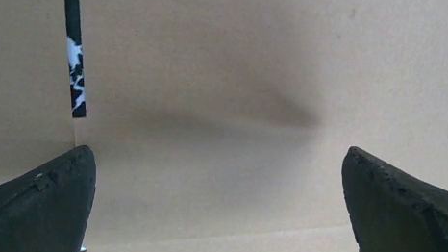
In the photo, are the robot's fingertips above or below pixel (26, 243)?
above
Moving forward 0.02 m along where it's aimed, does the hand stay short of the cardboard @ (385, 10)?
yes
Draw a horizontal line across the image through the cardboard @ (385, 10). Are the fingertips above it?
no
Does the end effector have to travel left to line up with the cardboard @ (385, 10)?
no
